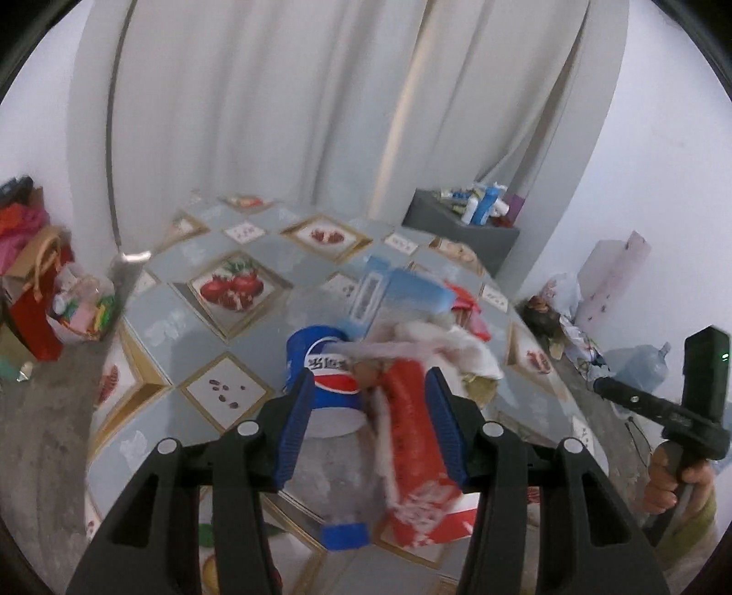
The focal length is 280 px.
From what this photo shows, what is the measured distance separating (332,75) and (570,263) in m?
1.631

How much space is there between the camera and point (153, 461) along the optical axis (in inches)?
2.17

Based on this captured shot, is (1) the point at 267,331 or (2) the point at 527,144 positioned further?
(2) the point at 527,144

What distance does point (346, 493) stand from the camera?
0.196 m

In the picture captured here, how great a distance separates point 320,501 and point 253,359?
15.2 centimetres

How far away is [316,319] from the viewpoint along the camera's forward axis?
0.337 metres

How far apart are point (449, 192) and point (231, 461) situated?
1.279 metres

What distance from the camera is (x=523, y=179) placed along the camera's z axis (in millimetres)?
1337

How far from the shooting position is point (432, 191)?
1.251 metres

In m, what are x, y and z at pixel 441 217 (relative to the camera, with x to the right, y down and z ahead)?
(0.310, -0.375, 1.090)

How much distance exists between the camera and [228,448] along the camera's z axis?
0.218 ft

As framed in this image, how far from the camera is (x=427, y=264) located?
0.519 m

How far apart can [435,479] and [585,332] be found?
173.2 cm

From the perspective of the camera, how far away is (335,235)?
50.8 cm

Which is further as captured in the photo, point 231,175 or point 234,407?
point 231,175

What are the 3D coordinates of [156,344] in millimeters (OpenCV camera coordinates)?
(-218, 37, 234)

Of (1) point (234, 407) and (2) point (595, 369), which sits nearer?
(1) point (234, 407)

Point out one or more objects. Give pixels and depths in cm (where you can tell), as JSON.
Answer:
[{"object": "grey cabinet", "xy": [462, 229], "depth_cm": 103.3}, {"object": "red-and-white carton", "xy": [414, 462], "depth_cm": 16.9}, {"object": "blue label", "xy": [327, 394], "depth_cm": 20.3}, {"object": "table", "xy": [238, 330], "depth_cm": 29.0}, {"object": "water jug", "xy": [641, 366]}, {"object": "blue-and-white box", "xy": [403, 293]}]
